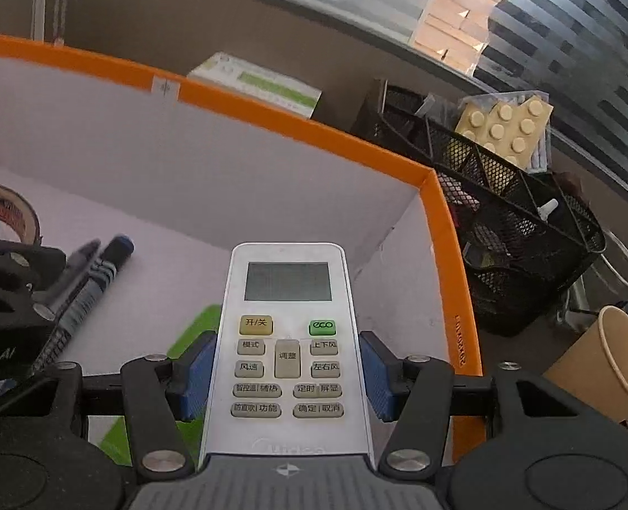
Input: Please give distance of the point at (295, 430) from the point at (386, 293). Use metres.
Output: Approximately 0.114 meters.
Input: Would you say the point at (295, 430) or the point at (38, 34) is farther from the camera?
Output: the point at (38, 34)
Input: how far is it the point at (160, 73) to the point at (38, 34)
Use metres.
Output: I get 0.188 meters.
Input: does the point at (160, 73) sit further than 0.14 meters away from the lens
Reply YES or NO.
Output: YES.
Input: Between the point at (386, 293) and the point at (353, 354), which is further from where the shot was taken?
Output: The point at (386, 293) is farther.
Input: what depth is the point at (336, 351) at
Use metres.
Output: Roughly 0.140 meters from the viewpoint.
